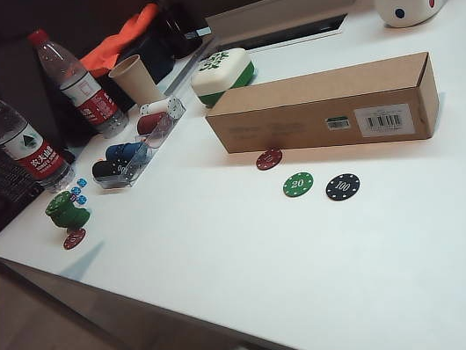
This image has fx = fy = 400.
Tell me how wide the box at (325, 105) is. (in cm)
9.1 cm
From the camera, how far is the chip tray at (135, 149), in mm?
669 mm
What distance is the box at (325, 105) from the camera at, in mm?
455 mm
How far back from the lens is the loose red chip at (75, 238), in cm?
62.1 cm
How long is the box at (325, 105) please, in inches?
11.6 in
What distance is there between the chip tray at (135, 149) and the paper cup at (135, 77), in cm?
22.3 cm
